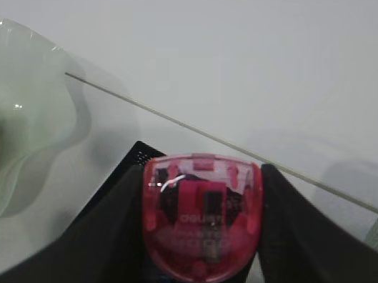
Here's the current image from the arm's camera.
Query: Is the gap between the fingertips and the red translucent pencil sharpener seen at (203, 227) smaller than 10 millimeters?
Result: no
